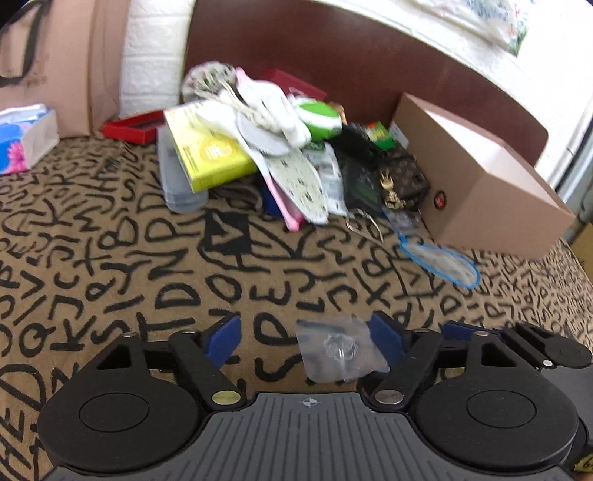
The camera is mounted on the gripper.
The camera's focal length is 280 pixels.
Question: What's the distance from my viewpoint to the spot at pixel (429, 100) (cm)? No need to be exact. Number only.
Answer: 44

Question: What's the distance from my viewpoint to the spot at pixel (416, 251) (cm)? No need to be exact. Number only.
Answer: 29

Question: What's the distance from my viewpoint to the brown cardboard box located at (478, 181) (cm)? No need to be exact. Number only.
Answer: 26

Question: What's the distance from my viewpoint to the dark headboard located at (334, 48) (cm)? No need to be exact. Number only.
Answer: 36

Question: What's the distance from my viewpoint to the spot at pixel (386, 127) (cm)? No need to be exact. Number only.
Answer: 47

